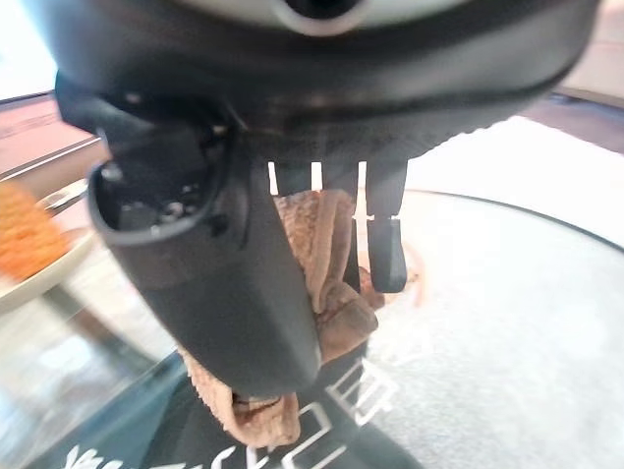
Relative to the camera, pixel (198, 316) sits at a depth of 3.0 in.
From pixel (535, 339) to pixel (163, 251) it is 8.2 in.
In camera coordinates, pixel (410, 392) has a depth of 6.1 in.
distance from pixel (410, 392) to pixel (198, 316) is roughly 5.1 in
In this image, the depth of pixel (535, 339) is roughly 6.9 in.
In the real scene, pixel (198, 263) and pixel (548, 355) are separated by 7.8 in, point to point.
